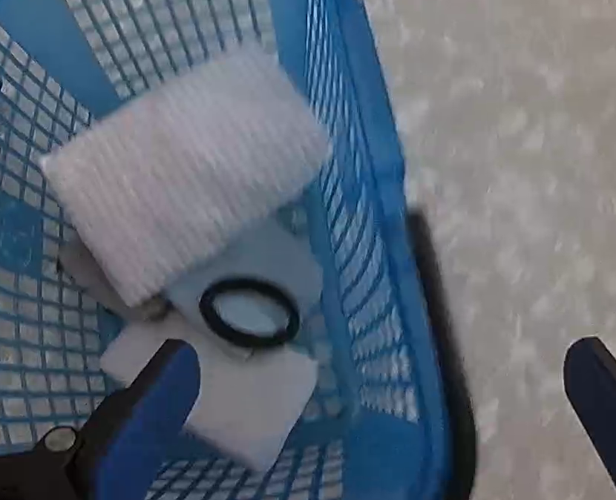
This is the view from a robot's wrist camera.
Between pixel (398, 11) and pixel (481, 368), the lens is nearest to pixel (481, 368).
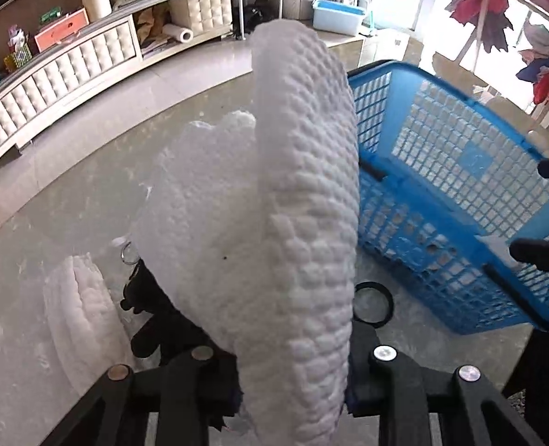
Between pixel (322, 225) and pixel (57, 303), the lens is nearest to pixel (322, 225).
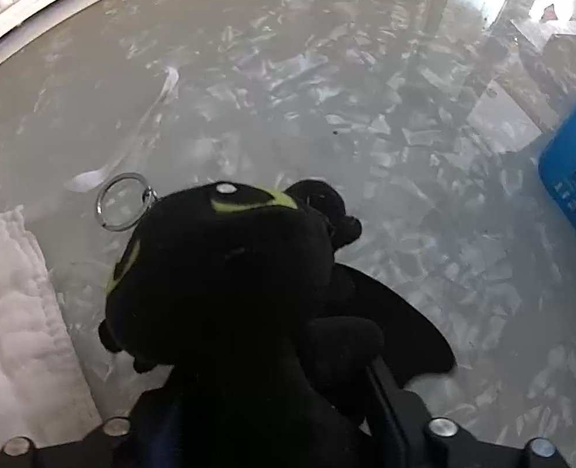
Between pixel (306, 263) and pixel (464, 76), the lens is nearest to pixel (306, 263).
